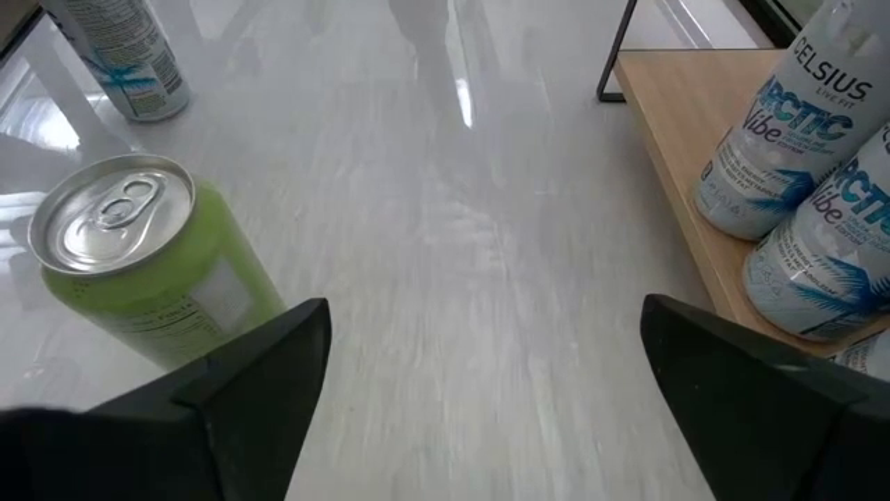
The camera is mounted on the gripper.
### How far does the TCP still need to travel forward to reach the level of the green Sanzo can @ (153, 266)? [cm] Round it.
5 centimetres

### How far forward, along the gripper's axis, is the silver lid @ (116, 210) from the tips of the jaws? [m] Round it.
0.06 metres

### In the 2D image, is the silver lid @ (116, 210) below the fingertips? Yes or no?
No

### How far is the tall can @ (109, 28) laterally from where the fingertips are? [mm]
Left 234 millimetres

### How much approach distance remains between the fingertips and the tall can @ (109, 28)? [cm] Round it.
23 centimetres

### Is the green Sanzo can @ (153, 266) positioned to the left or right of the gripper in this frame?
Left

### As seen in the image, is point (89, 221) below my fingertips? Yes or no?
No

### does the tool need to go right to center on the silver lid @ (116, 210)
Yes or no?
No

